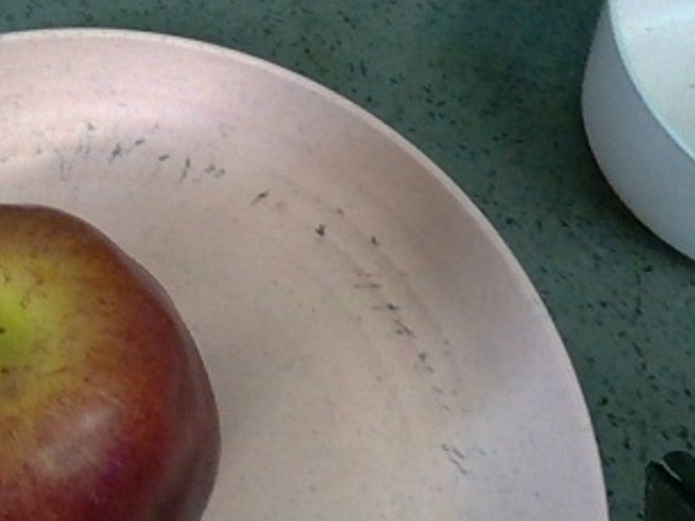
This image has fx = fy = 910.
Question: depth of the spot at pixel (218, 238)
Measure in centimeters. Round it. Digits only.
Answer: 23

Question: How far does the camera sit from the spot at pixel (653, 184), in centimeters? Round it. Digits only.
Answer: 24

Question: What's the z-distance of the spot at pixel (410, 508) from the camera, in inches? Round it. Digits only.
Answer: 8

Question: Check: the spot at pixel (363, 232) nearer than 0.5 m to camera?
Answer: Yes.

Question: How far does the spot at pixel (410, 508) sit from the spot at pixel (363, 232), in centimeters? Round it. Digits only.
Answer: 7

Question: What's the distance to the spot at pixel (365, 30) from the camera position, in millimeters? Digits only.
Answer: 278

